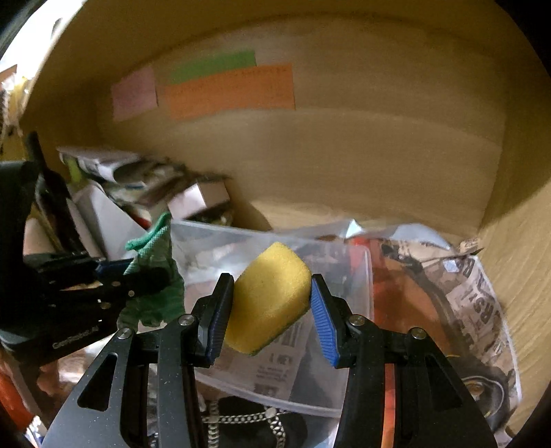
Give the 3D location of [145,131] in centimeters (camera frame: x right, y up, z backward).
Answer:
(-24.1, 18.9, -33.0)

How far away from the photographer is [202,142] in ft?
1.026

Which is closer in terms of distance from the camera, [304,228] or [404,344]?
[404,344]

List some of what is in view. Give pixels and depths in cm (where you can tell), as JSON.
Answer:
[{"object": "yellow sponge", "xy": [270, 296], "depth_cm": 10.5}, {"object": "clear plastic bin", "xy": [362, 272]}]

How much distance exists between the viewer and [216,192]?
12.49 inches

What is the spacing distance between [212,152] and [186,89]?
0.390 feet

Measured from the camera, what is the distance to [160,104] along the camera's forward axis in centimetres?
28.9

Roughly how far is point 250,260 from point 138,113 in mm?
350

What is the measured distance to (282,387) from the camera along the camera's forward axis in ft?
0.529

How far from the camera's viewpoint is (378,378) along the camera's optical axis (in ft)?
0.144

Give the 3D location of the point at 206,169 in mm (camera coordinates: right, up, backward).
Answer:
(-108, 101, -340)

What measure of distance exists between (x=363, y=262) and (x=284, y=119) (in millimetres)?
201

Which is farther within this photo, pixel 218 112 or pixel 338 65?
pixel 218 112

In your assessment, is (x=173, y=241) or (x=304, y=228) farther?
(x=304, y=228)

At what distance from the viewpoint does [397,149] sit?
0.226 m

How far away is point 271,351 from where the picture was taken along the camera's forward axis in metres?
0.194

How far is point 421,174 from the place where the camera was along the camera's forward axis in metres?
0.229

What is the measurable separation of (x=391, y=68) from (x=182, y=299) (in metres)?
0.332
